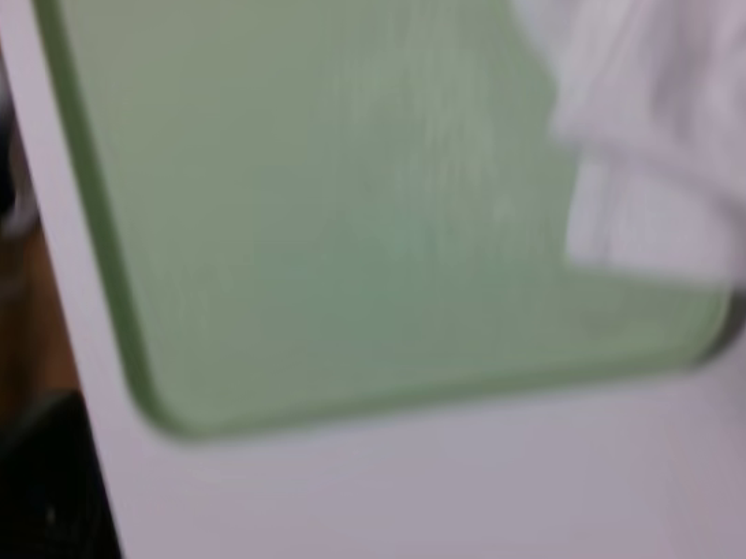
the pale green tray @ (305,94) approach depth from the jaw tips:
0.23 meters.
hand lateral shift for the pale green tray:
Left: 0.04 meters.
